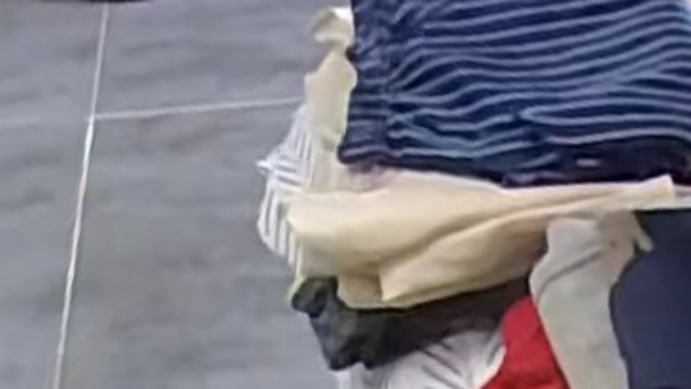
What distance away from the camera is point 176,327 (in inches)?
51.85

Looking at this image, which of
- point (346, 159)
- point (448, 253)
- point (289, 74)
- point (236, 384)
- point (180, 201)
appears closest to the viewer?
point (448, 253)

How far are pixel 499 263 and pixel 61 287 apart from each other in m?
0.714

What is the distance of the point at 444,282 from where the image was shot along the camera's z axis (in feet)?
2.288

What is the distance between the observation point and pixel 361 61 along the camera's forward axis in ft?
2.719

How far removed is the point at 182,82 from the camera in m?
1.704

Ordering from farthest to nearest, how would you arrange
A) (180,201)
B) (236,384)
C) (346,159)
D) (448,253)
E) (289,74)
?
(289,74) → (180,201) → (236,384) → (346,159) → (448,253)

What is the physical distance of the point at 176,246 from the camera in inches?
55.33

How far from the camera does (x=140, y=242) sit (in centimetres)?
141.2

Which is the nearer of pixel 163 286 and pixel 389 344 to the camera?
pixel 389 344

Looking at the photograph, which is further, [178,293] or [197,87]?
[197,87]

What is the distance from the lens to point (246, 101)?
1646 mm

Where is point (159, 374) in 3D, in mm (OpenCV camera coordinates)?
(-172, 167, 1273)

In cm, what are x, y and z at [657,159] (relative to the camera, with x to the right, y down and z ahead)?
(15.4, -1.8, 70.1)

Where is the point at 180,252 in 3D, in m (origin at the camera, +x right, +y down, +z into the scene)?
(-0.167, 0.059, 1.394)

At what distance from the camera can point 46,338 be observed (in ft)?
4.155

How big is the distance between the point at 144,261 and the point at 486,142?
0.699 meters

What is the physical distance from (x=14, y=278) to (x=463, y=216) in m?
0.731

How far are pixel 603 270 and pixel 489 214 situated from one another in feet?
0.268

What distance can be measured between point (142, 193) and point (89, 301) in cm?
23.8

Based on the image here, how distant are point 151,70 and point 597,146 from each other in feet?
3.598

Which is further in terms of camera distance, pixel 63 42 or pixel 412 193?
pixel 63 42

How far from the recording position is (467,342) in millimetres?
729
